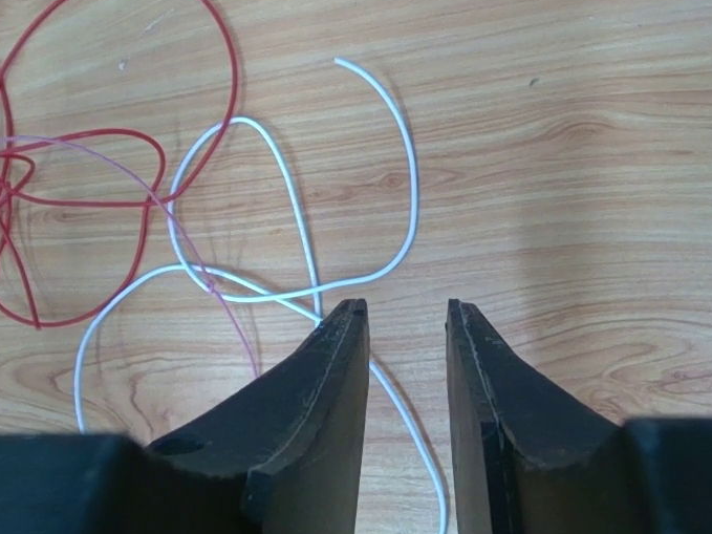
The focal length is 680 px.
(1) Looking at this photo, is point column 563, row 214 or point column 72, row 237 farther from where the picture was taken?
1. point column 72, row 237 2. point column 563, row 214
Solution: 1
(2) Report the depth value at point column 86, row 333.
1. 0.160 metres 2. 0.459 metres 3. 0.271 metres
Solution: 3
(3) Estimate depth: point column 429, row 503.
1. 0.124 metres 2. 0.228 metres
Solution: 2
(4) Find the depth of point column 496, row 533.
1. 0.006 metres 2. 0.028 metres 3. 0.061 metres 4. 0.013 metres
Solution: 3
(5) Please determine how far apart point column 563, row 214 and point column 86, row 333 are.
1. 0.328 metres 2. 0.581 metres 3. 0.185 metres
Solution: 3
